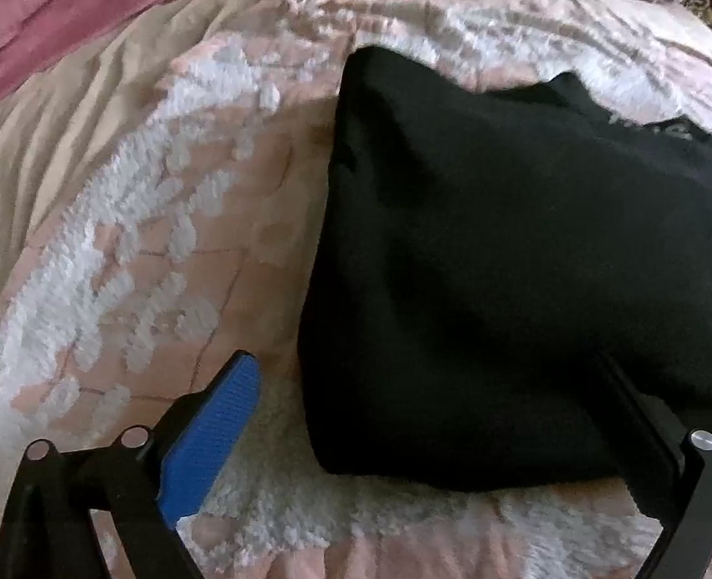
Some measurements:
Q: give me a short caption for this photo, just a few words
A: black folded fabric on a tufted bedspread
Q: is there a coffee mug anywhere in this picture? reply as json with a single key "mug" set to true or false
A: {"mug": false}
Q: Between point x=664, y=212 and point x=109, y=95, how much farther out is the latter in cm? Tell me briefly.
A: About 12.3 centimetres further away.
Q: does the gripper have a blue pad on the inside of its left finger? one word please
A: yes
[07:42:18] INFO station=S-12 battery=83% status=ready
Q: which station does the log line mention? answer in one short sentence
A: the log line mentions station S-12.
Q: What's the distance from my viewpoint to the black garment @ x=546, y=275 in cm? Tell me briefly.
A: About 13.5 centimetres.
